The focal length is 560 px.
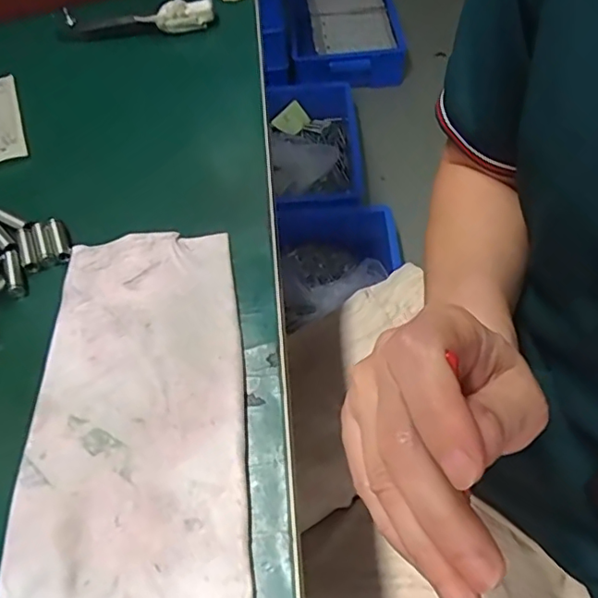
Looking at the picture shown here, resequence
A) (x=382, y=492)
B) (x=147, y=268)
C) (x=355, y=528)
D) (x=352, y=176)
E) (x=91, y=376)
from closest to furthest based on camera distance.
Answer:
(x=382, y=492), (x=91, y=376), (x=147, y=268), (x=355, y=528), (x=352, y=176)

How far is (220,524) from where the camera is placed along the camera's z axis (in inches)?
7.90

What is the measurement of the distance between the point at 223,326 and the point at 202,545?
88 millimetres

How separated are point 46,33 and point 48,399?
0.306 metres

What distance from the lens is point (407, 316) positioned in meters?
0.421

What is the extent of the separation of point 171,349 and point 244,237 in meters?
0.068

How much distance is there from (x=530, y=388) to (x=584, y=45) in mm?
120

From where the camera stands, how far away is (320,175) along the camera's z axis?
124.8cm

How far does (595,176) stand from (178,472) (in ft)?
0.613

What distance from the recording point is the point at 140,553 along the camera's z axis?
0.200 meters

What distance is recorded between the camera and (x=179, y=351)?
24.2cm

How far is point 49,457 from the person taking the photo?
22.1cm

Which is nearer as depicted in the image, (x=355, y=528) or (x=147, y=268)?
(x=147, y=268)

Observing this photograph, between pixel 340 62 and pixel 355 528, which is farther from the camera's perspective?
pixel 340 62

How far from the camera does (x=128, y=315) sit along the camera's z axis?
25.4cm

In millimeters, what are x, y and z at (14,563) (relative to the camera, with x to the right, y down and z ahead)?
(-97, 90, 195)

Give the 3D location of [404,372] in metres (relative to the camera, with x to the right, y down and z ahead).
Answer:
(0.030, 0.021, 0.157)

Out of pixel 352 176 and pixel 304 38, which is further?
pixel 304 38

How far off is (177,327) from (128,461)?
6.0cm

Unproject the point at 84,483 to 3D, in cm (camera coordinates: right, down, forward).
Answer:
(-8.0, 6.9, 21.4)

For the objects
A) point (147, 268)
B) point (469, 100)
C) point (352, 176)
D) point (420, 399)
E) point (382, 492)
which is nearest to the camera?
point (420, 399)

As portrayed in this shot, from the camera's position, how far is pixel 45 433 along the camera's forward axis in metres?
0.226

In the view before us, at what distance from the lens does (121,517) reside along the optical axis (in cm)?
20.7
